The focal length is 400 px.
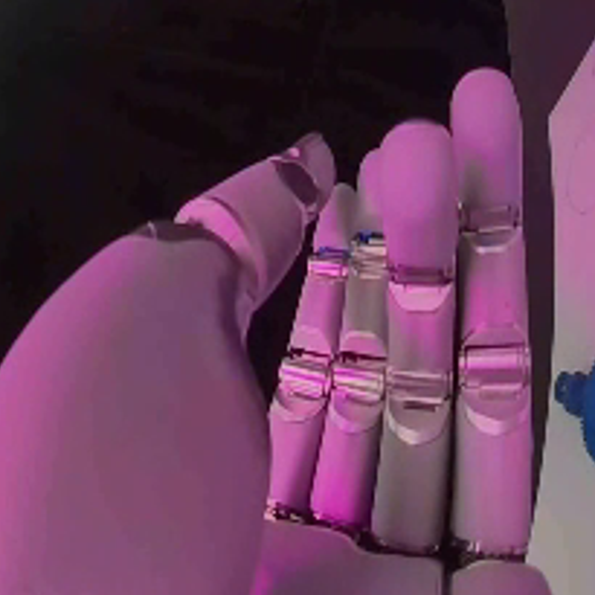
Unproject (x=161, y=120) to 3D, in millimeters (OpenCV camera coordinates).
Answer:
(-310, -332, 846)

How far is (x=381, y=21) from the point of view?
0.958 meters

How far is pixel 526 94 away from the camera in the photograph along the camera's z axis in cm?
36.4

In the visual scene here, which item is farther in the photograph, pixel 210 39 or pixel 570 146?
pixel 210 39

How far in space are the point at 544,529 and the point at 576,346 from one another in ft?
0.299

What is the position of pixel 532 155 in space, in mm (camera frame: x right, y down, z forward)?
(226, -105, 336)

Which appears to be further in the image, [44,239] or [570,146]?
[44,239]

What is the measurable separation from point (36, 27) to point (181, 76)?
0.633 metres

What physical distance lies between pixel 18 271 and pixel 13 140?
0.345 metres

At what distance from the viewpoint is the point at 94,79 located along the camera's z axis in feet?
2.937

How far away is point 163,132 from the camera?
2.736ft

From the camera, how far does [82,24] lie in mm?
976

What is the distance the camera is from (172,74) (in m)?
0.892

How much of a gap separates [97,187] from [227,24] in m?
0.495

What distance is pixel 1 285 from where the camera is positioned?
71.7 cm

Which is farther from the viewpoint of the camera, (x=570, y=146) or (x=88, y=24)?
(x=88, y=24)

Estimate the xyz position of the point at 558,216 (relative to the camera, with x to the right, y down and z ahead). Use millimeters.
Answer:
(206, -49, 275)

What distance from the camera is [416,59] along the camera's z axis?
3.011 ft

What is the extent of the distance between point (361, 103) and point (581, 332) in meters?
0.747

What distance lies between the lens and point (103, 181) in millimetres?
796

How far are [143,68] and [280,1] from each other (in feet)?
1.317
